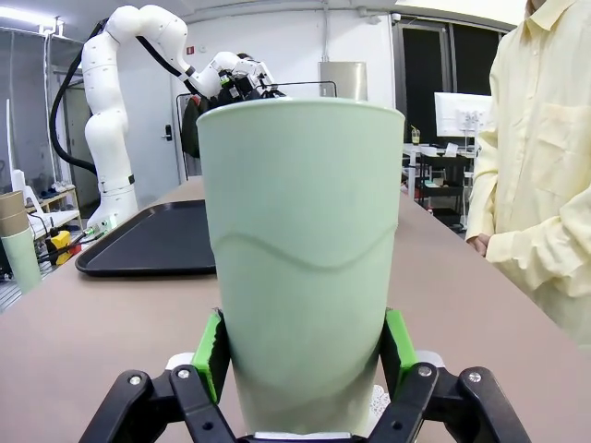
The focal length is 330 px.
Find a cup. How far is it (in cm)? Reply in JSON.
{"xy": [302, 173], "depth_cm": 8.9}
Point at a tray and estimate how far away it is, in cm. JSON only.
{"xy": [164, 240], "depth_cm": 49.3}
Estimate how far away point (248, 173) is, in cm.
9.1
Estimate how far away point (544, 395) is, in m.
0.158
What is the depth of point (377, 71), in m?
3.736
